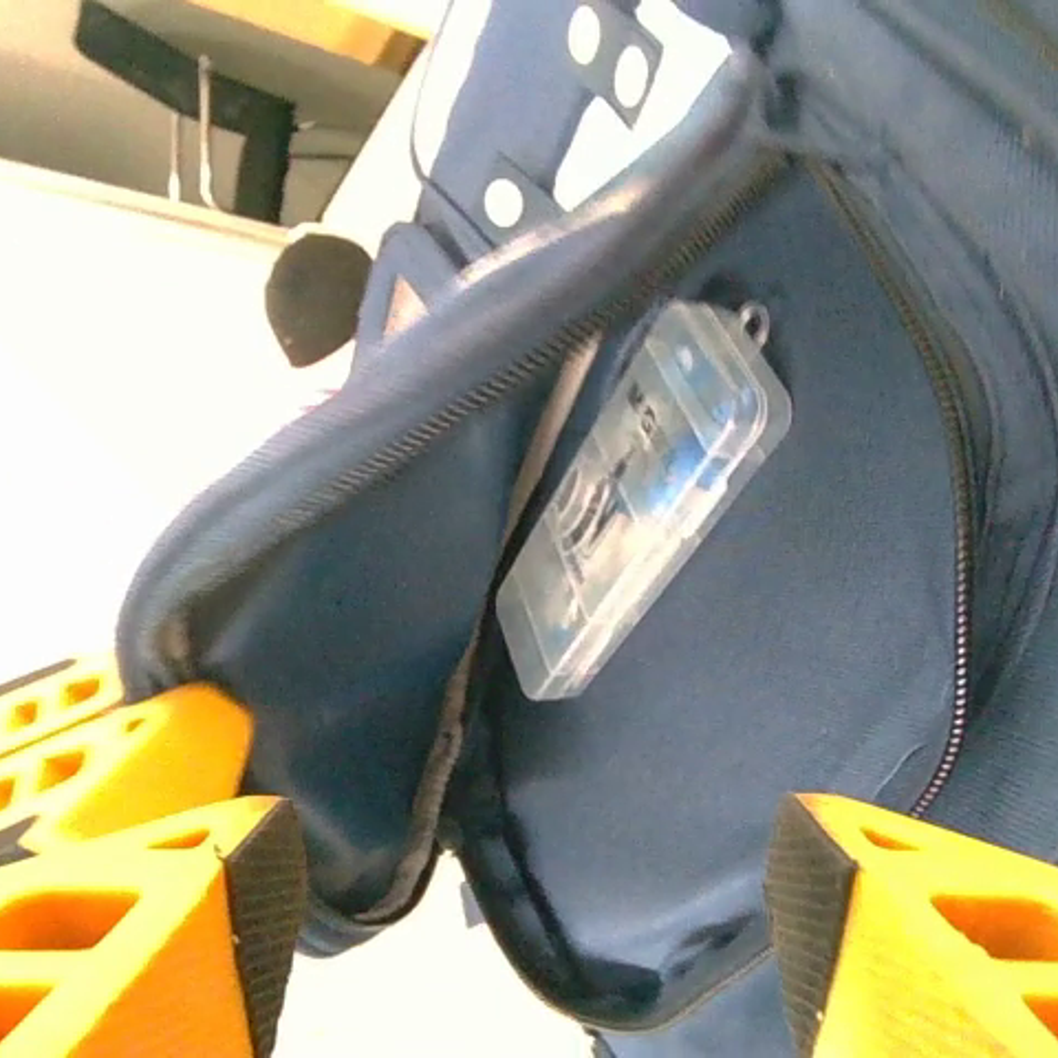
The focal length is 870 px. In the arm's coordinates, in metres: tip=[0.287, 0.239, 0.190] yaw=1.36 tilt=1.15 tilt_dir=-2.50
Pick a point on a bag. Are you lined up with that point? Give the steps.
Bag: at (895, 629)
Going straight down, the gripper lands at: (1036, 781)
Error right in the picture ≈ -0.027 m
Error up in the picture ≈ 0.026 m
Picture right, in the arm's axes = (cos(yaw), sin(yaw)) = (cos(1.36), sin(1.36)) = (0.209, 0.978)
Picture up, in the arm's axes = (-sin(yaw), cos(yaw)) = (-0.978, 0.209)
Move = error right × picture right + error up × picture up = -0.027 × (0.209, 0.978) + 0.026 × (-0.978, 0.209) = (-0.031, -0.021) m
Goal = tip + move = (0.287, 0.239) + (-0.031, -0.021) = (0.256, 0.218) m
Distance to move = √((-0.031)² + (-0.021)²) = 0.037 m
Lined up (within 0.02 m)? 0.037 ≥ 0.02, so no
